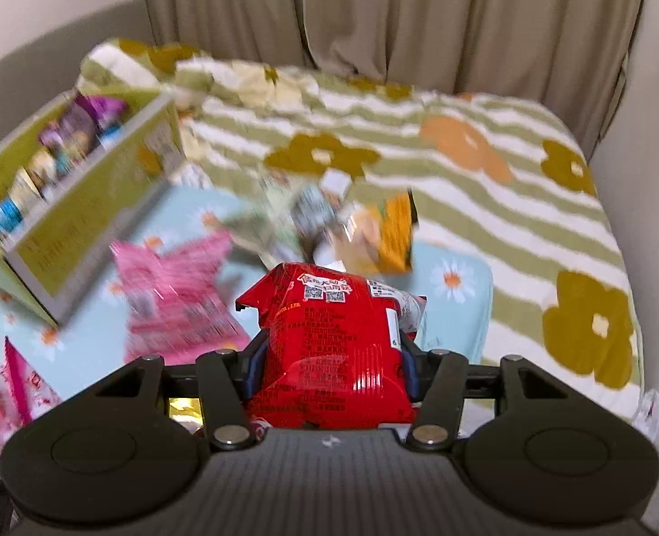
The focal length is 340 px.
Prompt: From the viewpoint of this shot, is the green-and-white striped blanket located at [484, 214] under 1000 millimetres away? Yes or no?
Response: Yes.

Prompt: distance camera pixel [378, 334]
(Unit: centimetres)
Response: 11.4 centimetres.

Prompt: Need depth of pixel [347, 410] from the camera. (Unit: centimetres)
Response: 9.7 centimetres.

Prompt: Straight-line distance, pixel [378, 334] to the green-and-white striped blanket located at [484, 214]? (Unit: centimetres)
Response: 63.8 centimetres.

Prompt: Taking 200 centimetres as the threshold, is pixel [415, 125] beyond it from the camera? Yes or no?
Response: No.

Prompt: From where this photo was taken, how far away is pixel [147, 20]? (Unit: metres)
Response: 1.131 metres.

